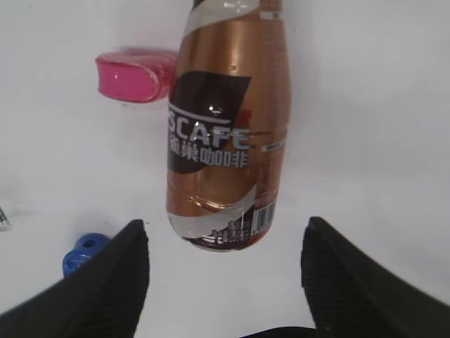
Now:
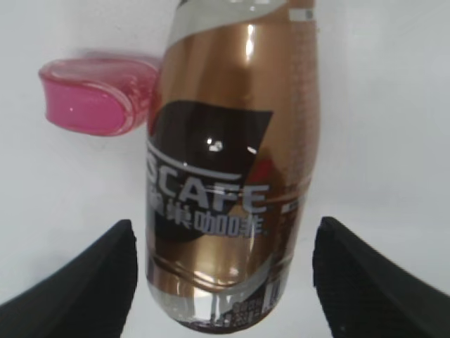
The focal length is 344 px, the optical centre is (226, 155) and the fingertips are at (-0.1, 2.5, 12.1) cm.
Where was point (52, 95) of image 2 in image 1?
[104, 73]
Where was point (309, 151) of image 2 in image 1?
[281, 108]
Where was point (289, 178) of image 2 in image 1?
[265, 126]
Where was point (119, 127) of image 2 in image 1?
[150, 95]
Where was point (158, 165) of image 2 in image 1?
[176, 117]
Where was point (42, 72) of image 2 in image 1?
[98, 59]
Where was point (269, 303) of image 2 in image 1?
[257, 227]
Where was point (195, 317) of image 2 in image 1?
[200, 233]
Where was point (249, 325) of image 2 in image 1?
[243, 246]
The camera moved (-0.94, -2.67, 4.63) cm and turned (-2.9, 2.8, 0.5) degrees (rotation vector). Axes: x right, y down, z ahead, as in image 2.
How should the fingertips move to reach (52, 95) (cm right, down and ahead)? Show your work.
Same point in image 1: (104, 73)
Lens distortion: small
Corrected for the turn = (104, 73) rotated by (2.9, -2.8, -0.5) degrees = (82, 54)
Disparity in y = 54 - 95 = -41 px
Pixels from centre = 54 - 155 = -101 px
Depth = (focal length * move down - pixels from centre * move ahead) / disparity = (344 * (-2.67) - (-101) * 4.63) / (-41) = (-918.48 - (-467.63)) / (-41) = -450.85 / (-41) = 11.0 cm
Right of the camera = (x - centre x) * depth / focal length = (52 - 226) * 11.0 / 344 = -5.6 cm
Down from the camera = (y - centre y) * depth / focal length = (95 - 155) * 11.0 / 344 = -1.9 cm
Offset = (right, down, depth) - fingertips = (-5.6, -1.9, 11.0) - (-0.1, 2.5, 12.1) = (-5.5, -4.4, -1.1) cm
Between the fingers? no
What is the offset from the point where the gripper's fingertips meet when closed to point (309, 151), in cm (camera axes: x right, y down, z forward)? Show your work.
Same point in image 1: (281, 108)
Lens distortion: small
Corrected for the turn = (281, 108) rotated by (2.9, -2.8, -0.5) degrees = (264, 90)
Disparity in y = 90 - 151 = -61 px
Pixels from centre = 90 - 155 = -65 px
Depth = (focal length * move down - pixels from centre * move ahead) / disparity = (344 * (-2.67) - (-65) * 4.63) / (-61) = (-918.48 - (-300.95)) / (-61) = -617.53 / (-61) = 10.1 cm
Right of the camera = (x - centre x) * depth / focal length = (309 - 226) * 10.1 / 344 = 2.4 cm
Down from the camera = (y - centre y) * depth / focal length = (151 - 155) * 10.1 / 344 = -0.1 cm
Offset = (right, down, depth) - fingertips = (2.4, -0.1, 10.1) - (-0.1, 2.5, 12.1) = (2.5, -2.6, -2.0) cm
Between the fingers? no
